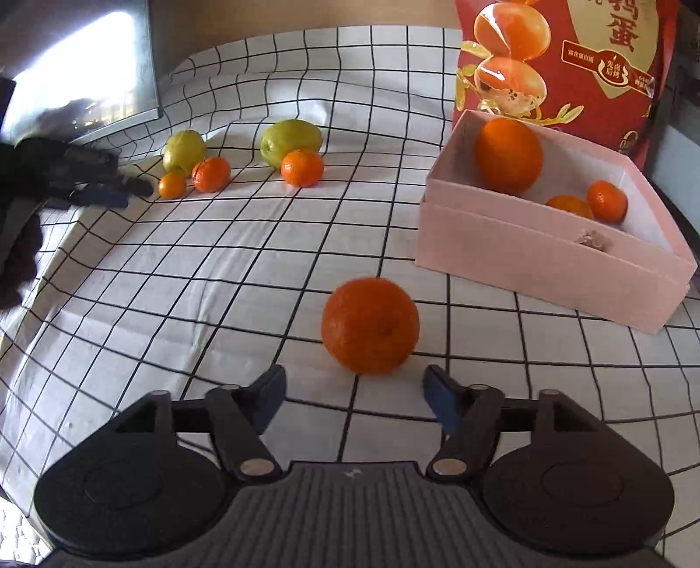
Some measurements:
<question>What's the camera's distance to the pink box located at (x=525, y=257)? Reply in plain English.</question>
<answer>Roughly 180mm from the viewpoint.</answer>
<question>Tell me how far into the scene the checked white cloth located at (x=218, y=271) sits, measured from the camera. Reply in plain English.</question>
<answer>That's 235mm.</answer>
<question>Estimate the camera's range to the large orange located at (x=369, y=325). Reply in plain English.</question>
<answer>That's 123mm.</answer>
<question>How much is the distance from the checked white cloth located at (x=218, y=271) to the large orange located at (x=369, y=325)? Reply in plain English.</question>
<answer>My estimate is 159mm.</answer>
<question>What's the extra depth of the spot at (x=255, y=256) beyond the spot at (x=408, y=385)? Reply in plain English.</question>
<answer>Something like 81mm.</answer>
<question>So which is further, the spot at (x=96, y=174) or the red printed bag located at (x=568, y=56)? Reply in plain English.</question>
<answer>The red printed bag located at (x=568, y=56), it's more distant.</answer>
